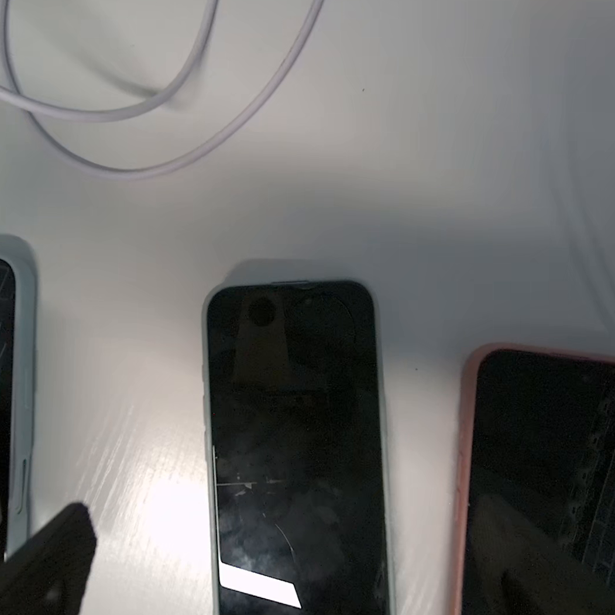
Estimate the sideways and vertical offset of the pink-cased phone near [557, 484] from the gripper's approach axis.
11.6 centimetres right and 5.1 centimetres down
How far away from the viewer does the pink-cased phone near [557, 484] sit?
16.0 centimetres
